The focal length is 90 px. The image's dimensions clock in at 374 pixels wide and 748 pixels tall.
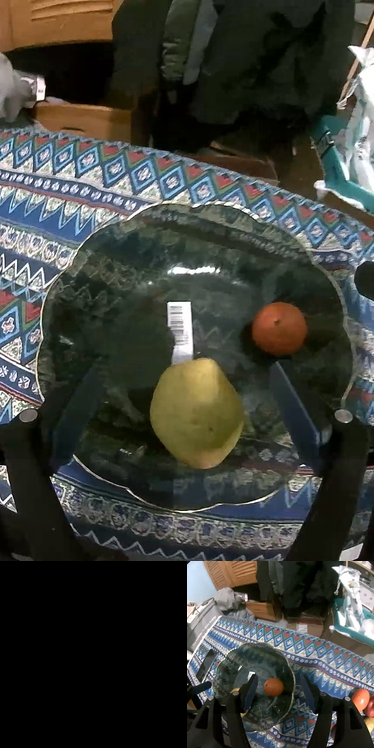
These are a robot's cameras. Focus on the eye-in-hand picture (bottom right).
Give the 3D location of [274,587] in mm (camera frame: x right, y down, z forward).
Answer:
(-32, -391, 411)

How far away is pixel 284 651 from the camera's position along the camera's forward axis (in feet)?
0.903

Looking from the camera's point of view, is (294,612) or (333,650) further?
(294,612)

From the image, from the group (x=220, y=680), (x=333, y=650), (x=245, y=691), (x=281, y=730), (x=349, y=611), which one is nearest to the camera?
(x=245, y=691)

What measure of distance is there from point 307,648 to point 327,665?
7.9 cm

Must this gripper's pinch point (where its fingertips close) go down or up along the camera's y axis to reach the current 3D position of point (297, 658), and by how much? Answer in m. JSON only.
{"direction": "up", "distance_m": 0.026}

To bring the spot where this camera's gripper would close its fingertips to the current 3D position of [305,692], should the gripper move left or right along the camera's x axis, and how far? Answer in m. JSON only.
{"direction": "right", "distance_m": 0.030}

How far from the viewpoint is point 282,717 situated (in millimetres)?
143

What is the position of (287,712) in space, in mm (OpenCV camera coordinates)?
(14, 112, 146)

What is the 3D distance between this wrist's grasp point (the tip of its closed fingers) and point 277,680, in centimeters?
7.8

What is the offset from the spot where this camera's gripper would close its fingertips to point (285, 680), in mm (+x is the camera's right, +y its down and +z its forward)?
(13, 25, 75)

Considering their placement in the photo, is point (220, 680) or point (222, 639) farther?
point (222, 639)

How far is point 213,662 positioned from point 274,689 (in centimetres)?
29.7

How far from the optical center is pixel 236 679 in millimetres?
262

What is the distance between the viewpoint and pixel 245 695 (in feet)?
0.238

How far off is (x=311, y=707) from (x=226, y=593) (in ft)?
2.838

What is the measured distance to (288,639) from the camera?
28.3 centimetres

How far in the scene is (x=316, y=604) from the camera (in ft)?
1.540

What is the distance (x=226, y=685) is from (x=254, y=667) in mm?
125

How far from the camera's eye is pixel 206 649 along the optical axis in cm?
33.5

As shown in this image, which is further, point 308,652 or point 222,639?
point 222,639

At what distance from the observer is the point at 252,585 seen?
2.212 ft

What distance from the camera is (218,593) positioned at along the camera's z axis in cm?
49.6

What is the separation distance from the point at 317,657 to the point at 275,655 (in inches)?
4.54

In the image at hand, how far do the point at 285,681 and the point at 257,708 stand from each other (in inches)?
4.62

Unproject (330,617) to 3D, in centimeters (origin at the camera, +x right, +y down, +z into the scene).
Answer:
(29.0, -21.2, 41.8)

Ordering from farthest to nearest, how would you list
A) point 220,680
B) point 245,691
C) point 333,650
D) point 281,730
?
point 220,680
point 333,650
point 281,730
point 245,691
